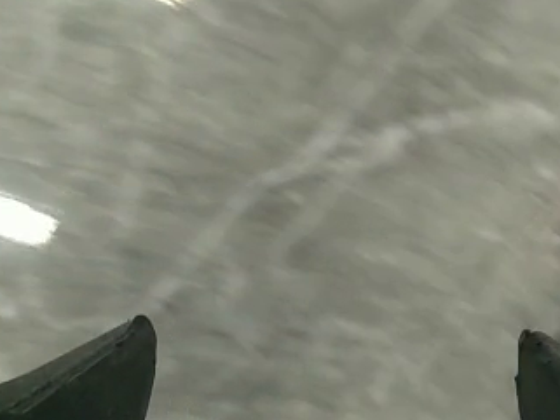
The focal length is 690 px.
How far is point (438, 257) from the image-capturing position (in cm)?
35.5

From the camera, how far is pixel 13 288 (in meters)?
0.316

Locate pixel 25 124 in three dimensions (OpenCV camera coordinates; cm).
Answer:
(-10.6, -3.5, 30.3)

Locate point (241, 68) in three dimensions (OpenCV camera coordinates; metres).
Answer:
(-0.016, -0.063, 0.316)

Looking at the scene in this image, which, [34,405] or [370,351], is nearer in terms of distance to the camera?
[34,405]

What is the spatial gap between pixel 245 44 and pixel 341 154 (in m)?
0.067

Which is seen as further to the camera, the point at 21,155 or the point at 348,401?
the point at 348,401

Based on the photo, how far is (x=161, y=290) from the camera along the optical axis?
1.080ft

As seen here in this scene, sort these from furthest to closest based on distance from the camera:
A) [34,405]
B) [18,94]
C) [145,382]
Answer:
1. [18,94]
2. [145,382]
3. [34,405]

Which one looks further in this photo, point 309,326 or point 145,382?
point 309,326

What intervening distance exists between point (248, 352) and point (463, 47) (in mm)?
186

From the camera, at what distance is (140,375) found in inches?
5.62

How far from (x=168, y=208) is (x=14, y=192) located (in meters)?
0.064

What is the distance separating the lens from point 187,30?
1.010 feet

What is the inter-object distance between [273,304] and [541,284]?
0.507 ft

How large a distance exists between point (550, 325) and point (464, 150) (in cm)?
12.0

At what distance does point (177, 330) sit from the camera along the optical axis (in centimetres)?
33.5

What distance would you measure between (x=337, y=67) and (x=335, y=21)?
20 mm

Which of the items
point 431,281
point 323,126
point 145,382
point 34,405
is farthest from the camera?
point 431,281

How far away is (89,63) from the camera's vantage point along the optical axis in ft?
0.994

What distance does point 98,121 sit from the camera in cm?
30.9

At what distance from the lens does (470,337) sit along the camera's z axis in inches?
14.55

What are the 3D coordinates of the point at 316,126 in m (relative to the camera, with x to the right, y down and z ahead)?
(0.018, -0.039, 0.328)
